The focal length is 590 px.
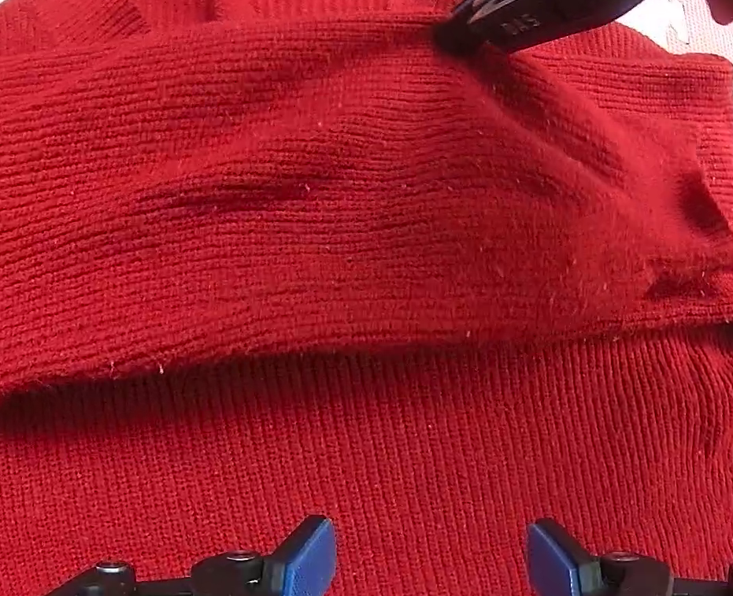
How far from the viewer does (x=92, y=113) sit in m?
0.204

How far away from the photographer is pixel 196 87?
0.215 metres

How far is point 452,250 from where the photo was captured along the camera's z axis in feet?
0.748

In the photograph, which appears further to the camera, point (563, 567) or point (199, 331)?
point (199, 331)

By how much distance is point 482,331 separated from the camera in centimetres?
22.6

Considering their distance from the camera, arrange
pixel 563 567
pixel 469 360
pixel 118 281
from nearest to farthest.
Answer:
pixel 563 567 → pixel 118 281 → pixel 469 360

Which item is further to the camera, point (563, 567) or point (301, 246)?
point (301, 246)

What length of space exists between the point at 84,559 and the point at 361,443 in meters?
0.123

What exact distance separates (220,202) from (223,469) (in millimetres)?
100

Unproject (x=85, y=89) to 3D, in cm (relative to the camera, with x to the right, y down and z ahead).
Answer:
(-11.2, -8.5, 20.6)

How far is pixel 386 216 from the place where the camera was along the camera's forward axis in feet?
0.736

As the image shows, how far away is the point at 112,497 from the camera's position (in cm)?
20.5

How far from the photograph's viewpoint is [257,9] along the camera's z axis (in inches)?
10.56

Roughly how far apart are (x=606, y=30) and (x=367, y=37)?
16.7 cm

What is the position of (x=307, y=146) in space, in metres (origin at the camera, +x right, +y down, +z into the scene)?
(-0.023, -0.057, 0.217)

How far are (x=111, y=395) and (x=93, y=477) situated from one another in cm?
3.3

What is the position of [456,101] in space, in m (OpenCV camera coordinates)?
(0.035, -0.083, 0.238)

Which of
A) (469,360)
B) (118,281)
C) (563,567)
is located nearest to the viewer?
(563,567)

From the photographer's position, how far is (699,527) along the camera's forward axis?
257mm

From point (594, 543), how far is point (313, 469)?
136 millimetres

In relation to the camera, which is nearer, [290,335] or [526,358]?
[290,335]

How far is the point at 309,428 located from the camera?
228mm

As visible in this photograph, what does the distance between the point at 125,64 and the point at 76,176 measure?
0.051 meters
